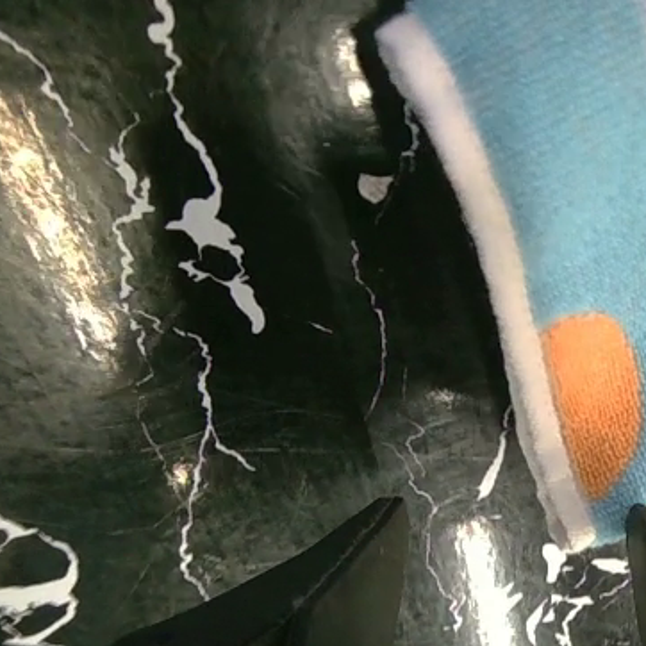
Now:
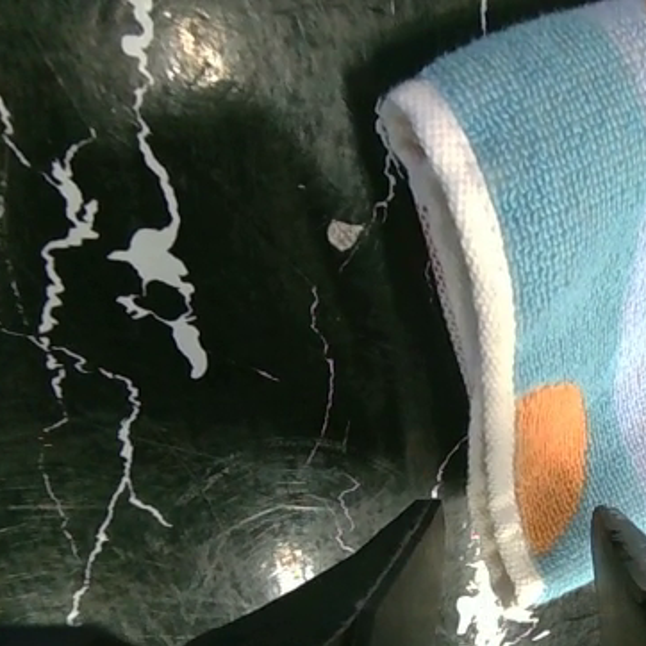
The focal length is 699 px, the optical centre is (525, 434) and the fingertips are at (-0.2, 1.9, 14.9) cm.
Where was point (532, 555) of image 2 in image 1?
[585, 502]
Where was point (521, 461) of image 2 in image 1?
[562, 399]
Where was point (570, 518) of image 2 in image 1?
[626, 464]
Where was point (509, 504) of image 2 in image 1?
[556, 446]
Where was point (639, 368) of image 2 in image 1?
out of view
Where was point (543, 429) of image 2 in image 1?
[579, 364]
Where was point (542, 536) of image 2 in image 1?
[595, 482]
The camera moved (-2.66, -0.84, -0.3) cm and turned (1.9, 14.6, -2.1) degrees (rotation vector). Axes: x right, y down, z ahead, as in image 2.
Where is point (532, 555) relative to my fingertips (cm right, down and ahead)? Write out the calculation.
Match in image 1: (585, 502)
Lens distortion: small
Corrected for the turn = (585, 502) rotated by (-1.9, -14.6, 2.1) degrees = (402, 525)
Disparity in x = 402 - 532 = -130 px
Pixels from centre = 402 - 525 = -123 px
Depth = (focal length * move right - pixels from centre * move ahead) / disparity = (699 * (-2.66) - (-123) * (-0.3)) / (-130) = (-1859.34 - 36.9) / (-130) = -1896.24 / (-130) = 14.6 cm
Right of the camera = (x - centre x) * depth / focal length = (532 - 525) * 14.6 / 699 = 0.1 cm
Down from the camera = (y - centre y) * depth / focal length = (555 - 434) * 14.6 / 699 = 2.5 cm
Offset = (right, down, depth) - fingertips = (0.1, 2.5, 14.6) - (-0.2, 1.9, 14.9) = (0.3, 0.6, -0.3) cm
Is that point where the fingertips would close? yes
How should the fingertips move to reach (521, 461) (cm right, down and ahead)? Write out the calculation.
Match in image 1: (562, 399)
Lens distortion: small
Corrected for the turn = (562, 399) rotated by (-1.9, -14.6, 2.1) degrees = (383, 420)
Disparity in x = 383 - 521 = -138 px
Pixels from centre = 383 - 525 = -142 px
Depth = (focal length * move right - pixels from centre * move ahead) / disparity = (699 * (-2.66) - (-142) * (-0.3)) / (-138) = (-1859.34 - 42.6) / (-138) = -1901.94 / (-138) = 13.8 cm
Right of the camera = (x - centre x) * depth / focal length = (521 - 525) * 13.8 / 699 = -0.1 cm
Down from the camera = (y - centre y) * depth / focal length = (461 - 434) * 13.8 / 699 = 0.5 cm
Offset = (right, down, depth) - fingertips = (-0.1, 0.5, 13.8) - (-0.2, 1.9, 14.9) = (0.1, -1.4, -1.1) cm
Is that point where the fingertips would close? maybe
